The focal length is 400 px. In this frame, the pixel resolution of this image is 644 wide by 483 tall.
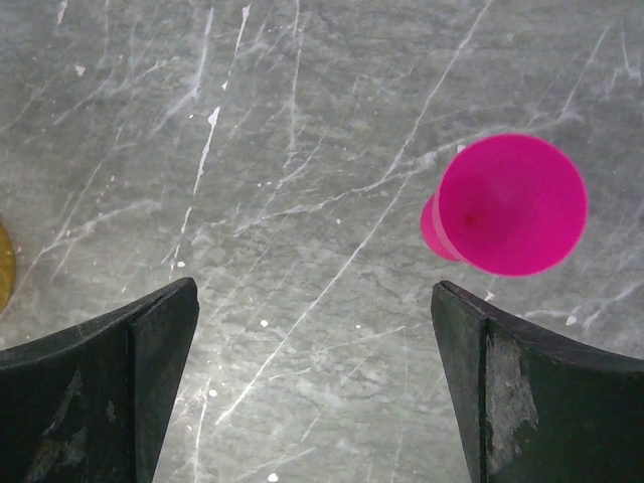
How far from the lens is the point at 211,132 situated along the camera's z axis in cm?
42.9

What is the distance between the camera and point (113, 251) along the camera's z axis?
44.1 cm

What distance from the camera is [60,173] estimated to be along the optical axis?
454 mm

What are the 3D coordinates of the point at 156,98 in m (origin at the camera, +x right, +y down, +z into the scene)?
(-0.194, -0.157, 0.440)

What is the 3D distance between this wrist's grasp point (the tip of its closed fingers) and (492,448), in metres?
0.077

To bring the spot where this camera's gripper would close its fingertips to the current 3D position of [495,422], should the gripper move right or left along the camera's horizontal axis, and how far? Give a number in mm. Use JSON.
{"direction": "right", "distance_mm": 44}

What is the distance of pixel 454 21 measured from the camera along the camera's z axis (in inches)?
15.62

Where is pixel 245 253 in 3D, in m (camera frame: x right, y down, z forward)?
(-0.089, 0.015, 0.419)

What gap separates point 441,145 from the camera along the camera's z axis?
394 mm

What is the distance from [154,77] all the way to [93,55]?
0.084m

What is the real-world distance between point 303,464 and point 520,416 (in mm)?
378

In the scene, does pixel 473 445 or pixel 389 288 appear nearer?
pixel 473 445

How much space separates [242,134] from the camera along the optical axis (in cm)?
42.4

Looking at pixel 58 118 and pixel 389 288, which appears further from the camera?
pixel 58 118

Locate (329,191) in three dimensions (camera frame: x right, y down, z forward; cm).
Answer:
(0.0, -4.8, 40.9)

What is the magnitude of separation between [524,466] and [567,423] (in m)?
0.023

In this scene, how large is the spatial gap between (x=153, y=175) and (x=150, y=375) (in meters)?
0.378

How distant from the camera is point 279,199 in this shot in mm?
416

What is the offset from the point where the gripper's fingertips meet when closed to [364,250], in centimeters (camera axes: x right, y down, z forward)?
(3.9, -0.5, 25.2)

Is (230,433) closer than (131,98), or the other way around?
(230,433)

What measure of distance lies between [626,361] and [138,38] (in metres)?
0.526

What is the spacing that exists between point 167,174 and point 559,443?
1.439ft

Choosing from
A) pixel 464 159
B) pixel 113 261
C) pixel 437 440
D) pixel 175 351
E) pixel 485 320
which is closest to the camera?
pixel 485 320

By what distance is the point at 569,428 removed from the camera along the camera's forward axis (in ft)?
0.225

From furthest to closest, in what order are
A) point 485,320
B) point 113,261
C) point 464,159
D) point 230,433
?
point 113,261 > point 230,433 > point 464,159 > point 485,320

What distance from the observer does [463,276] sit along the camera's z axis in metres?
0.387

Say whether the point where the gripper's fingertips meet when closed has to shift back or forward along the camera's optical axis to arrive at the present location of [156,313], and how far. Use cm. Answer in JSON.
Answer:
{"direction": "back", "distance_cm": 4.1}
